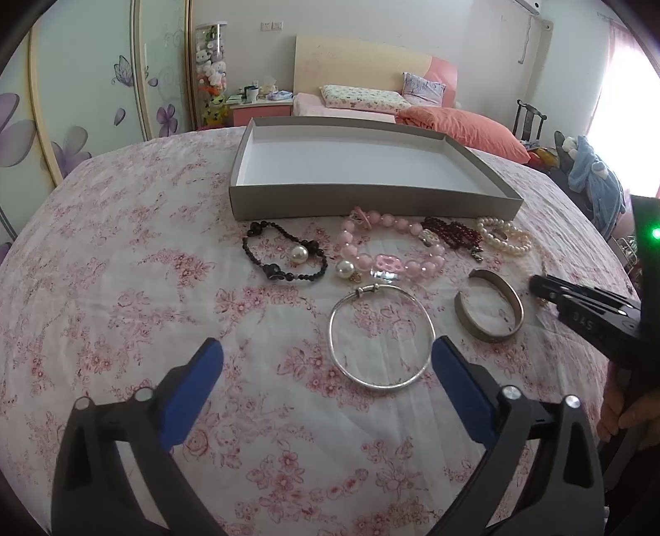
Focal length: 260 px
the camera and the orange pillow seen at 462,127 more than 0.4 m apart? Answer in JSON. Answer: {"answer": true}
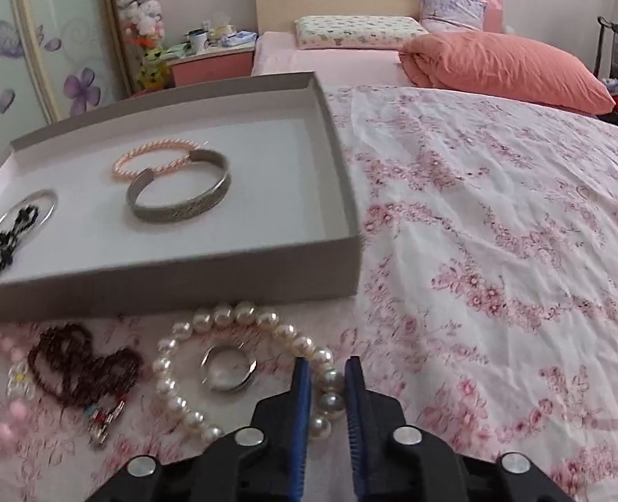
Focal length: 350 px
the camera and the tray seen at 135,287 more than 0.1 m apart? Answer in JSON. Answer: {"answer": true}
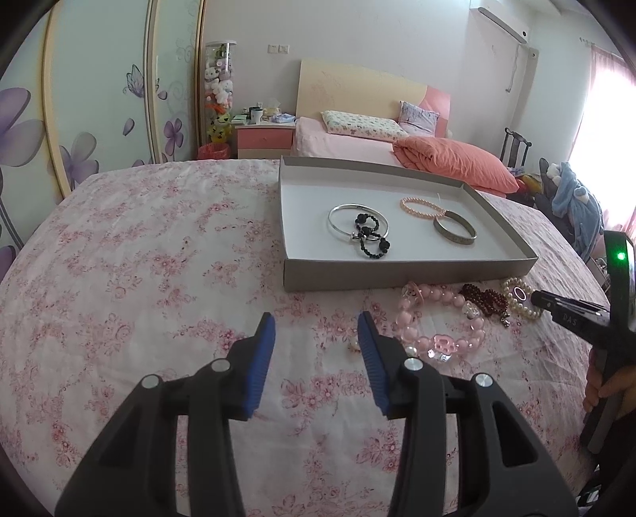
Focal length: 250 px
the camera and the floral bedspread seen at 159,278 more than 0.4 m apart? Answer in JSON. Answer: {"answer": false}
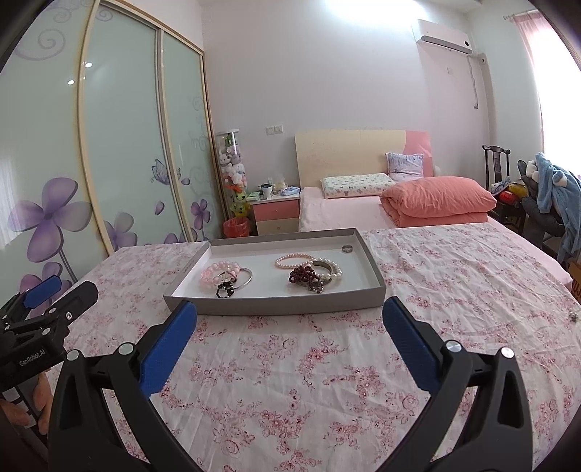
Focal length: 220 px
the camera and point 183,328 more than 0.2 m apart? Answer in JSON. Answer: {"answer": false}
